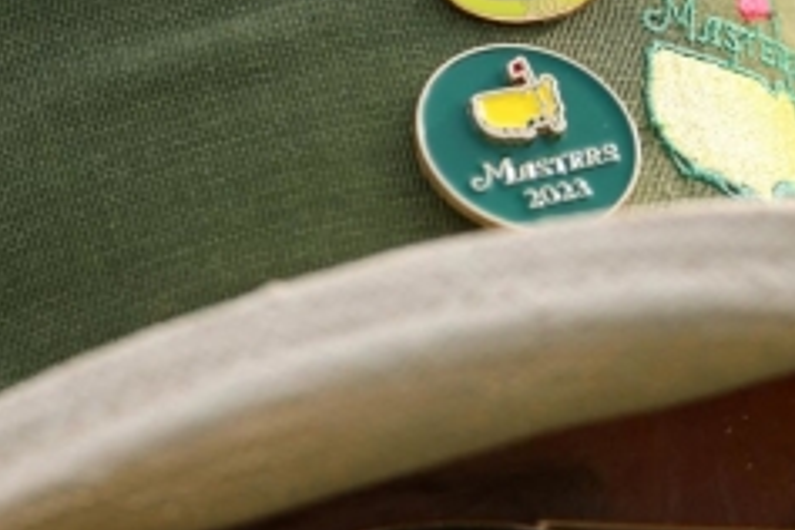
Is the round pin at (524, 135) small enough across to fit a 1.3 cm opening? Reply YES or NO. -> NO
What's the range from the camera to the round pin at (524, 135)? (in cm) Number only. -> 36.9
